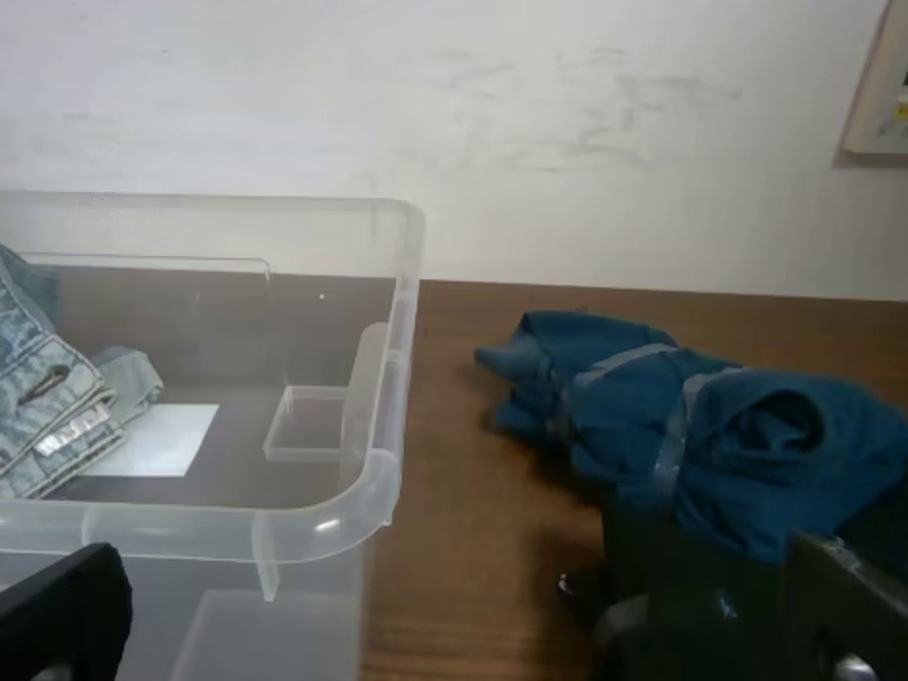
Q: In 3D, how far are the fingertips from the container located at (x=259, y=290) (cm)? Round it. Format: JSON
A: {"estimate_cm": 34}
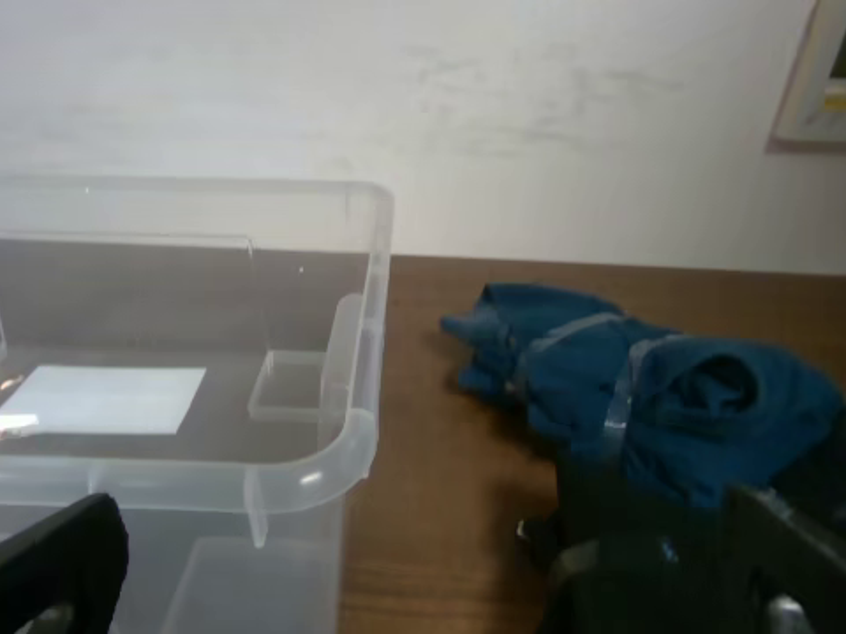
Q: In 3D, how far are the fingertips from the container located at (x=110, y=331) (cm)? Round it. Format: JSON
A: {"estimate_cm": 41}
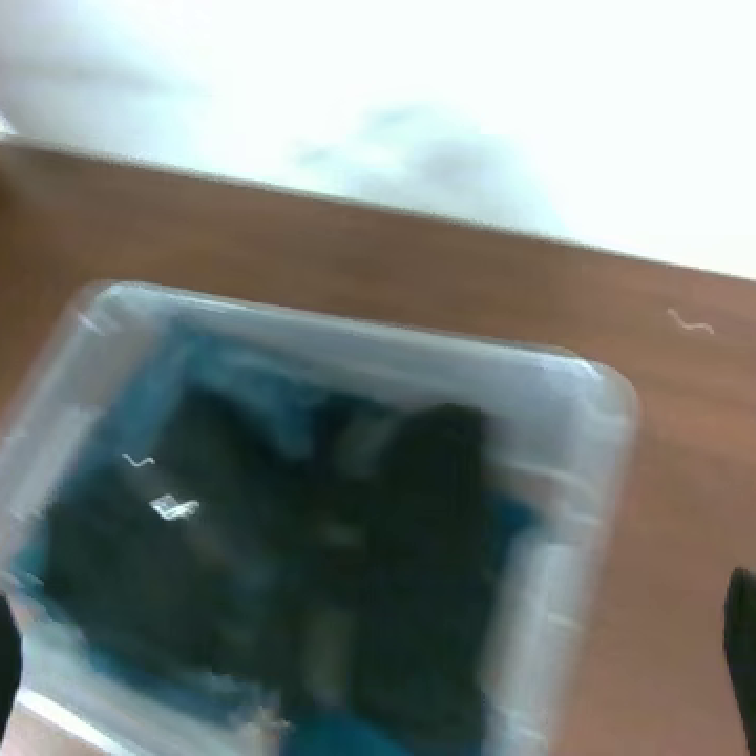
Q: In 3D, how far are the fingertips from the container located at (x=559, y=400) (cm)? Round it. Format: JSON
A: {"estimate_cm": 33}
